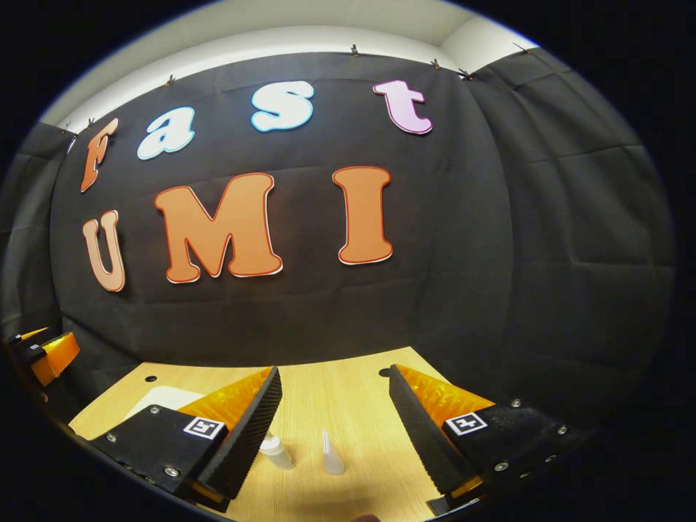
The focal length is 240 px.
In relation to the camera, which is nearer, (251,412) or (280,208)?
(251,412)

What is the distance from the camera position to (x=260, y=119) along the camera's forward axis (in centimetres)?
53.9

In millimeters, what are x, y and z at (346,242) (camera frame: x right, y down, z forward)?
(-5, -62, 683)

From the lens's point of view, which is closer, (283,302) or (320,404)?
(320,404)

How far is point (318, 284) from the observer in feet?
2.260

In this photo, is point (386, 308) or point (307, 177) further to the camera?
point (386, 308)

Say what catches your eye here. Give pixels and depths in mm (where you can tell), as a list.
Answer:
- suitcase [164,396]
- table [341,391]: 578 mm
- small white bottle [275,451]
- slim pointed white tube [330,455]

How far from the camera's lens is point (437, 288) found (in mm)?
809

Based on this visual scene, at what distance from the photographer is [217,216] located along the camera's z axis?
56.5 cm

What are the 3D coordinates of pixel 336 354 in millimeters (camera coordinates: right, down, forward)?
(-37, 374, 763)

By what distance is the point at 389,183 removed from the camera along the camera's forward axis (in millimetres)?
682

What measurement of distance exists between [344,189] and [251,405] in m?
0.645

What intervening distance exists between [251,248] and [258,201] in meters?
0.151

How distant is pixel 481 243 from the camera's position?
2.389 ft

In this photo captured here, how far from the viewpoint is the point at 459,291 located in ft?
2.540

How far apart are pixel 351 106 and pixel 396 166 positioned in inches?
10.82

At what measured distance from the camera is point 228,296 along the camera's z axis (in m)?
0.624

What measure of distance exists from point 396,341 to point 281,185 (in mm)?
719
